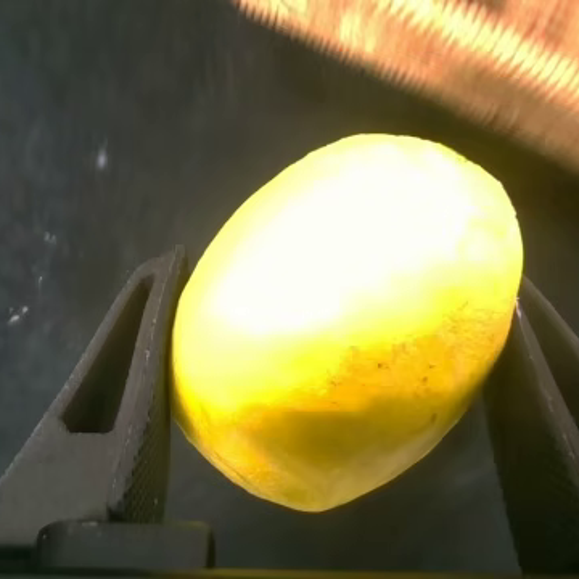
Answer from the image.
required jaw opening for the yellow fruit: 6 centimetres.
